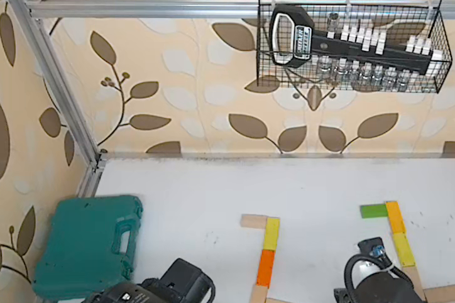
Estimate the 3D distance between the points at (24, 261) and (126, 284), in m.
0.56
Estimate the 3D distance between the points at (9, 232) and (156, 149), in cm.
43.8
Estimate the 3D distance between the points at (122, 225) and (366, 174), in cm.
60.9
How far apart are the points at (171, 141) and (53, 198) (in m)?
0.32
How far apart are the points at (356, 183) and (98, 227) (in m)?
0.63
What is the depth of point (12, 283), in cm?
92.3
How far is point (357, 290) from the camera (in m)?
0.61
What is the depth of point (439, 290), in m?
0.96
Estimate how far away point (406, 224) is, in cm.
107.7
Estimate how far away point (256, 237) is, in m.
1.06
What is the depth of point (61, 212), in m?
1.06
